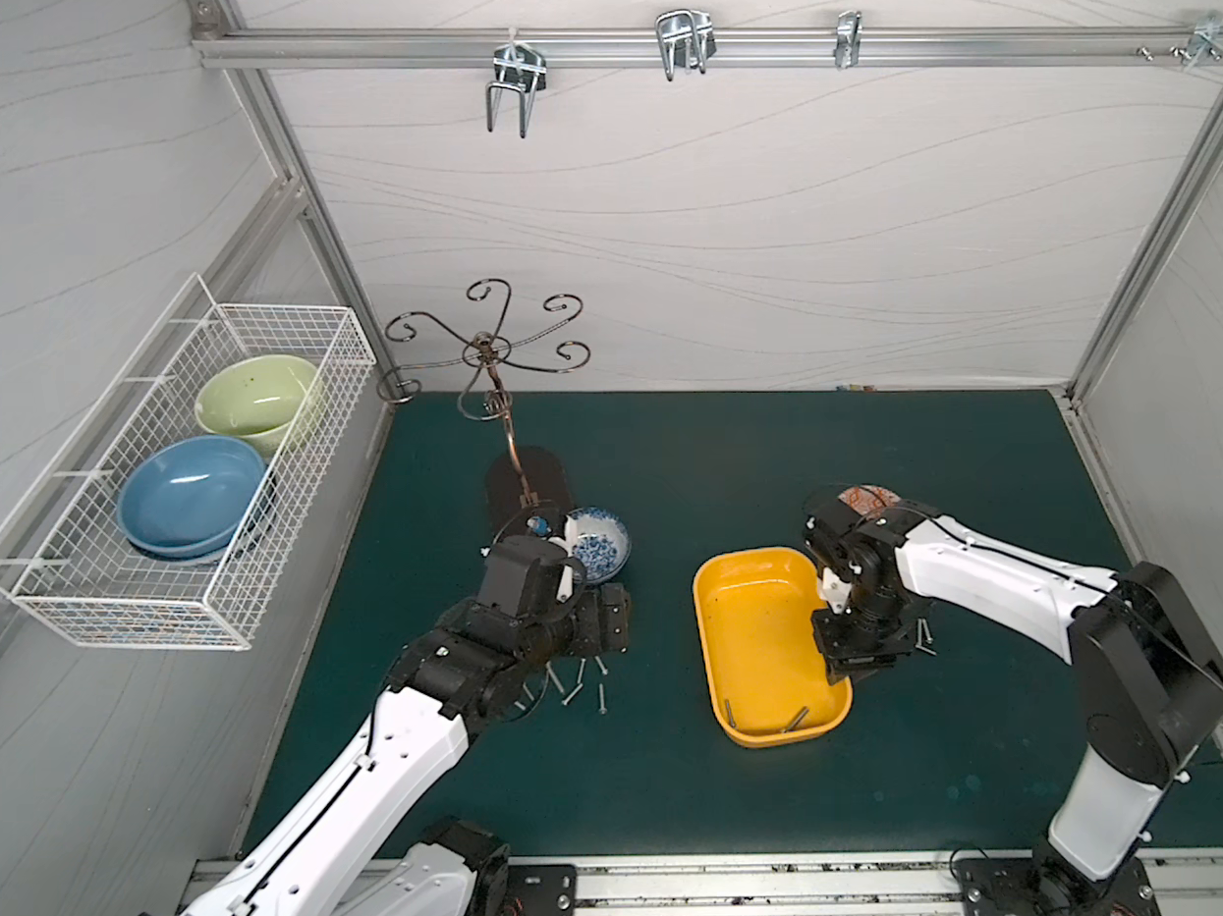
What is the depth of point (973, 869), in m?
0.771
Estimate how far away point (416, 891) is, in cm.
58.5
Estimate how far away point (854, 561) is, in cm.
68.3
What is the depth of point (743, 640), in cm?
94.6
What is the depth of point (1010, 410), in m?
1.227
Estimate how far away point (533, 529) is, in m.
0.699
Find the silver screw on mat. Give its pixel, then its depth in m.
(580, 680), 0.906 m
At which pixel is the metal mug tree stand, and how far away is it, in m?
(490, 352), 0.840 m
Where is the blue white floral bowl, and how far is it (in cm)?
(601, 542), 102.7 cm
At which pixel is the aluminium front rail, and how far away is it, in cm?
(725, 899), 76.7 cm
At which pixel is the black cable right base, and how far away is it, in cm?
(961, 847), 77.9 cm
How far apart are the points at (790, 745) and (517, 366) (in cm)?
54.6
